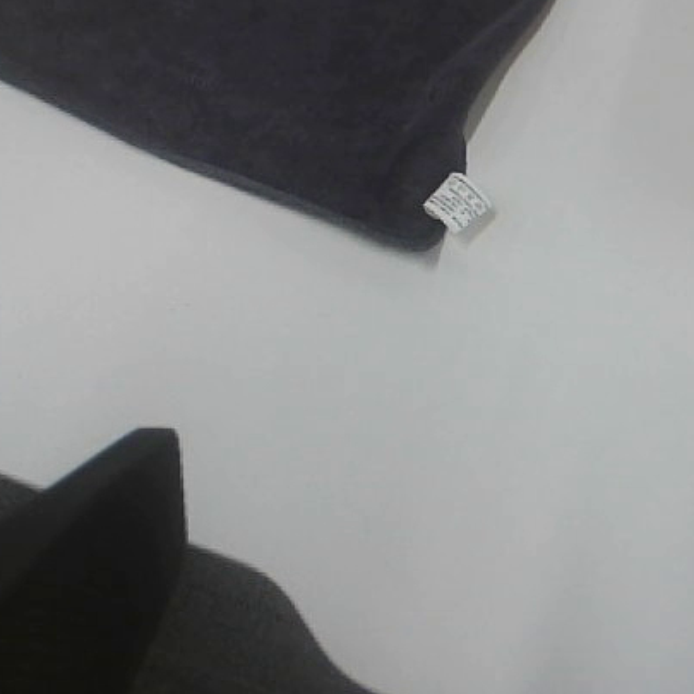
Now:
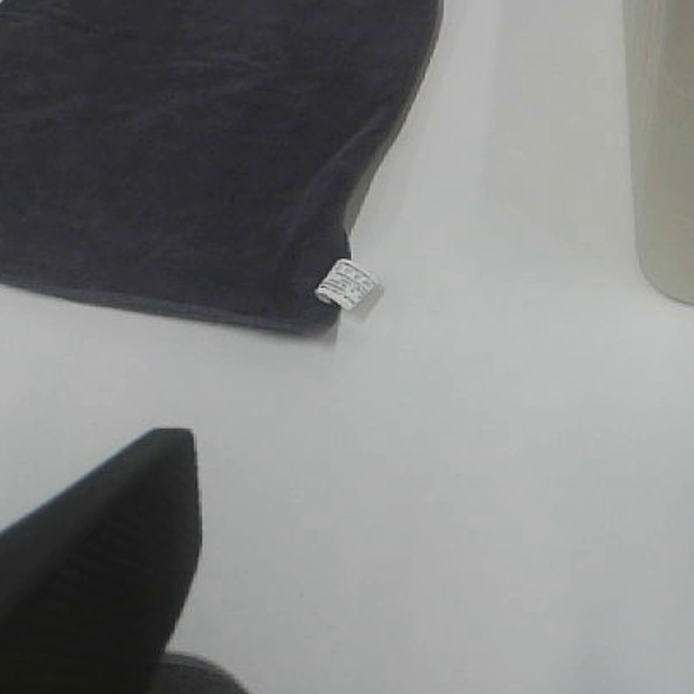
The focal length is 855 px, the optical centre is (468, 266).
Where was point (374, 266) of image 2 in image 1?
[489, 185]
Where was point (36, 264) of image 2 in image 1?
[142, 118]
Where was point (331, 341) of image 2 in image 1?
[432, 262]
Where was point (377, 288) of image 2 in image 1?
[489, 212]
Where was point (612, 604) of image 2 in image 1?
[681, 608]
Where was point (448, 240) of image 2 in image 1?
[573, 167]
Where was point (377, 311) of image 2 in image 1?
[485, 236]
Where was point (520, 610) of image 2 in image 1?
[584, 594]
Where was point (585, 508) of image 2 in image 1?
[671, 499]
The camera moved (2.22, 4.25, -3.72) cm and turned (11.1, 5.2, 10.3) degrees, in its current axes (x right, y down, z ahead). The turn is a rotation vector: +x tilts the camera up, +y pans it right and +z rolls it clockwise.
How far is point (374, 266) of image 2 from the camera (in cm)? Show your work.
Same point in image 1: (489, 185)
Lens distortion: small
With the camera's turn undone = (489, 185) rotated by (-11.1, -5.2, -10.3) degrees = (412, 355)
Parallax in y = 355 − 266 = 89 px
Pixels from centre = 355 − 266 = 89 px
Depth = (focal length × move down − pixels from centre × move ahead) ÷ parallax = (855 × 4.25 − 89 × (-3.72)) ÷ 89 = (3633.75 − (-331.08)) ÷ 89 = 3964.83 ÷ 89 = 44.5 cm
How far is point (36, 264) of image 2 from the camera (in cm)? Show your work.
Same point in image 1: (142, 118)
Lens distortion: small
With the camera's turn undone = (142, 118) rotated by (-11.1, -5.2, -10.3) degrees = (46, 351)
Parallax in y = 351 − 264 = 87 px
Pixels from centre = 351 − 266 = 85 px
Depth = (focal length × move down − pixels from centre × move ahead) ÷ parallax = (855 × 4.25 − 85 × (-3.72)) ÷ 87 = (3633.75 − (-316.2)) ÷ 87 = 3949.95 ÷ 87 = 45.4 cm
